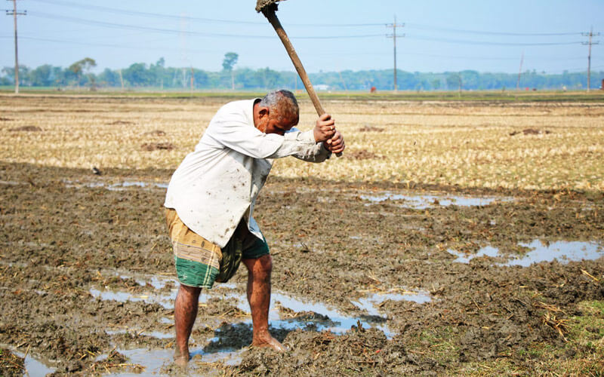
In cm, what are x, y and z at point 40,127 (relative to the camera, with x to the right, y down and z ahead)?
(-1119, -263, 2414)

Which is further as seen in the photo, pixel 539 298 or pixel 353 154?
pixel 353 154

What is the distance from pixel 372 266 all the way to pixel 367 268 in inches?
4.1

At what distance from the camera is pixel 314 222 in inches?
324

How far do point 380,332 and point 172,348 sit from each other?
158 centimetres

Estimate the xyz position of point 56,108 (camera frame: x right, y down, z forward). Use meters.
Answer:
(-18.23, -5.96, 41.88)

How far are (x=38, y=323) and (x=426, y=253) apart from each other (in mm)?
4165

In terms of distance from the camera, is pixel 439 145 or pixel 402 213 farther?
pixel 439 145

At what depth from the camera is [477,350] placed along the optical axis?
400 cm

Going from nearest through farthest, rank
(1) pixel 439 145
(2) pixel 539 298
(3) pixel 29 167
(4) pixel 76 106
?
1. (2) pixel 539 298
2. (3) pixel 29 167
3. (1) pixel 439 145
4. (4) pixel 76 106

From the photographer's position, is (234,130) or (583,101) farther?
(583,101)

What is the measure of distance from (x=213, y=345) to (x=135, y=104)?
50.8 m

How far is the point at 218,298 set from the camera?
529 centimetres

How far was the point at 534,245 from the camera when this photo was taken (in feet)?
23.5

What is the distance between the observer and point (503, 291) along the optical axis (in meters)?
5.19

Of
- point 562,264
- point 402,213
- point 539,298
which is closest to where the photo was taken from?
point 539,298

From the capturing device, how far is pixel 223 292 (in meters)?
5.51

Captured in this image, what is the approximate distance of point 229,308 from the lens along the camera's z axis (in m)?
5.02

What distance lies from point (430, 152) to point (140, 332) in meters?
12.6

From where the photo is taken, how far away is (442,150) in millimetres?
16500

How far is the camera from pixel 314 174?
41.8ft

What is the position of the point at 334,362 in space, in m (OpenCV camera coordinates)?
(0.22, 1.18, 3.83)

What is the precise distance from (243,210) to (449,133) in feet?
64.4
